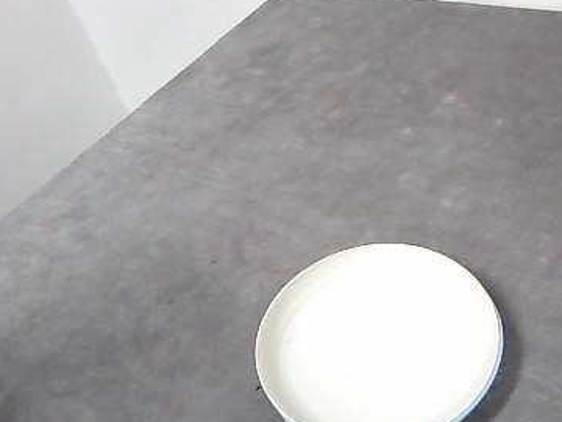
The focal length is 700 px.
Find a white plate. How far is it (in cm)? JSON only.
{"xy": [380, 341], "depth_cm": 59.7}
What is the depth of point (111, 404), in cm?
63.8
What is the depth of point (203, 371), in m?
0.64
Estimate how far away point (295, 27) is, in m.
1.02
